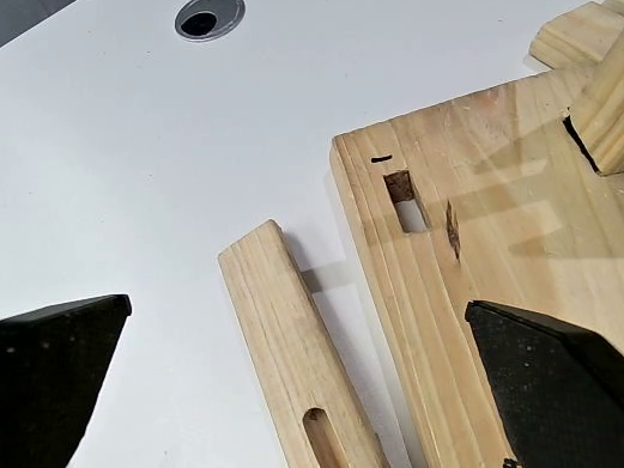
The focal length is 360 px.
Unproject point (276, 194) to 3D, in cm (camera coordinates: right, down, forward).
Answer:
(-2.1, -2.3, 21.9)

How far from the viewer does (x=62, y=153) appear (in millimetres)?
263

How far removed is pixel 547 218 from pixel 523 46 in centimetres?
14.3

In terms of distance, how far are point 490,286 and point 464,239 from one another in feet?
0.076

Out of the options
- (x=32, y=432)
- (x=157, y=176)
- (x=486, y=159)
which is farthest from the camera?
(x=157, y=176)

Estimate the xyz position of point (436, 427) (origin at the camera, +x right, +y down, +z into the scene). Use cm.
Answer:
(4.7, 7.2, 12.9)

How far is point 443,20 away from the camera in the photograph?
0.265 metres

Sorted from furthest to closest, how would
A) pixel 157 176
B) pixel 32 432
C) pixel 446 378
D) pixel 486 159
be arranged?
pixel 157 176 > pixel 486 159 > pixel 446 378 > pixel 32 432

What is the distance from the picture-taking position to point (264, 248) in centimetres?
17.8

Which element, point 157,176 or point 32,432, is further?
point 157,176

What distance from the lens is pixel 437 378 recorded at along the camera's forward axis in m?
0.137

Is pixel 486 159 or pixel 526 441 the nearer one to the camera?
pixel 526 441

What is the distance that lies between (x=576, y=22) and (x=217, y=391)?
0.278 metres

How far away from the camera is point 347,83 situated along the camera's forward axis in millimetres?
252

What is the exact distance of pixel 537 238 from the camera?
156mm

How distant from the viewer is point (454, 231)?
0.537 ft

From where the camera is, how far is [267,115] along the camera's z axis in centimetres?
25.0

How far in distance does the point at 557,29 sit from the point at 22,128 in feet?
1.194

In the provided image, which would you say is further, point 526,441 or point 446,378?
point 446,378

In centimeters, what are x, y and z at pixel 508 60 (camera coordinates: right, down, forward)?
(12.1, -10.6, 24.1)

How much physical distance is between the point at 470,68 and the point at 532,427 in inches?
9.09

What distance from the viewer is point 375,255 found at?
16.5 cm

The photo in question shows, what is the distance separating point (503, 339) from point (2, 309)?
0.862ft
